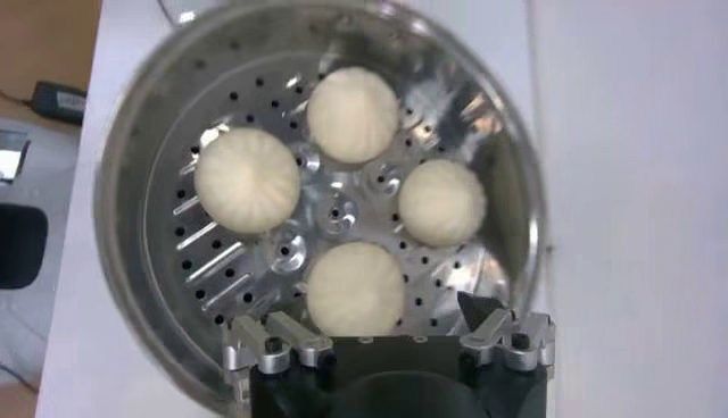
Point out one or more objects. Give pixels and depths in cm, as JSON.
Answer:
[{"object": "steamer", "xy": [125, 227], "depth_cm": 22.5}]

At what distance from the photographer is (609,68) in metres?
0.62

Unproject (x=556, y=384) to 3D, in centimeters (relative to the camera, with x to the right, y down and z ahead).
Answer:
(25.5, 22.6, 49.9)

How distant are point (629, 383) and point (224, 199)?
601 mm

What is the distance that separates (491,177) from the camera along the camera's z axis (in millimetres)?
305

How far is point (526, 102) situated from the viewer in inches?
22.59

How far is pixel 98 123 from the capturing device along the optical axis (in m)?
0.42

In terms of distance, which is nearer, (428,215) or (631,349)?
(428,215)

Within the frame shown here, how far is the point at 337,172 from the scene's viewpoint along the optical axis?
12.38 inches

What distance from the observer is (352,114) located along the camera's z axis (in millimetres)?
284

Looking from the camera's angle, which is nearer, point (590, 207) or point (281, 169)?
point (281, 169)

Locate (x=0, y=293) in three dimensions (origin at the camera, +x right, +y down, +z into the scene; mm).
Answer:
(-746, 158, 757)

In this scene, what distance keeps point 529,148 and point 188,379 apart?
0.918 feet

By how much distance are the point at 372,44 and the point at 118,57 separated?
1.069 feet

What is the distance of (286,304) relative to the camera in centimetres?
28.8

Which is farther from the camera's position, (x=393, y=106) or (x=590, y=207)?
(x=590, y=207)

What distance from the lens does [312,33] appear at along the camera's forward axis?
0.991 feet

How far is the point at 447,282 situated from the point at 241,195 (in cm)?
17.8
